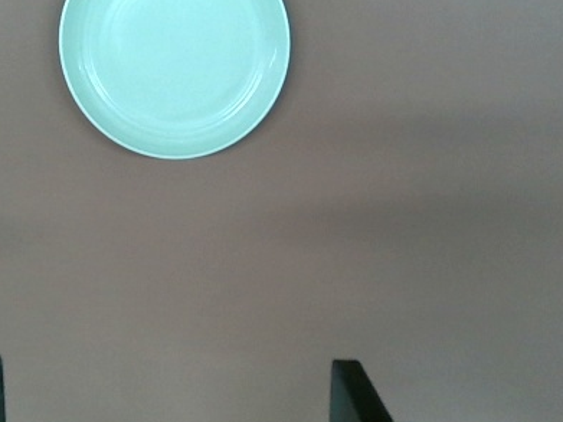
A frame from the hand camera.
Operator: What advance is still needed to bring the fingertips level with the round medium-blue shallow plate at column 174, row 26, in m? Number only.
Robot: 0.350
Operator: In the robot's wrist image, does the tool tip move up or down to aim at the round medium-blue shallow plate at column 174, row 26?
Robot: up
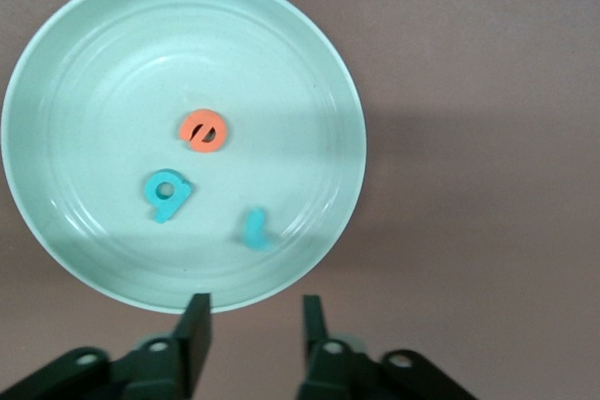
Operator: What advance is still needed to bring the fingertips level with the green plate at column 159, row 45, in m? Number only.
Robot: 0.065
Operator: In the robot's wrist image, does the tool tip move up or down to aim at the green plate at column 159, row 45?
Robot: up
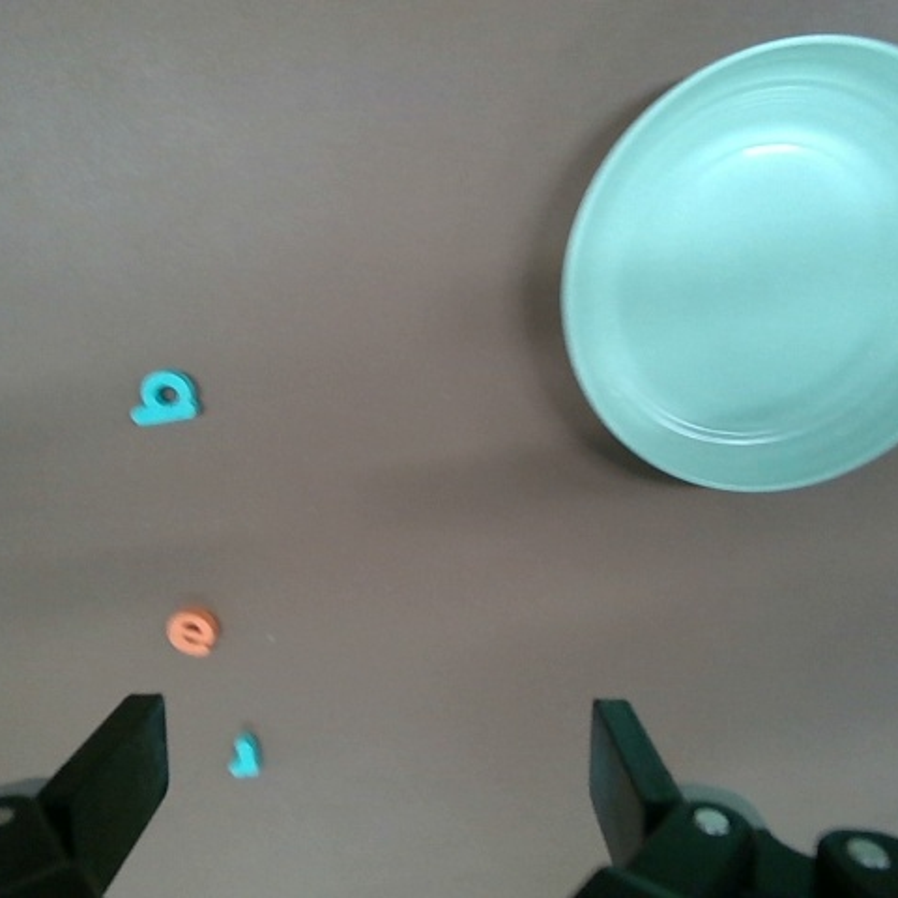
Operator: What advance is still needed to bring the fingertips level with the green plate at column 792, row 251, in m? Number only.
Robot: 0.187
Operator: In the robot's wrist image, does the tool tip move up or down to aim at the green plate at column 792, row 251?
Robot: up
